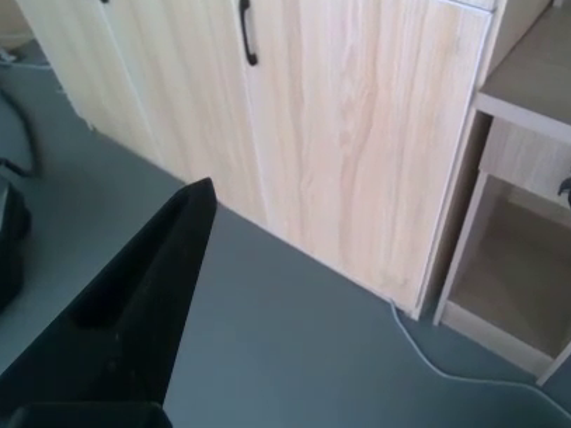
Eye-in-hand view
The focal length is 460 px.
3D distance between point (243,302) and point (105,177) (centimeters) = 61.3
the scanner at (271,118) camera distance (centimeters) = Not in view
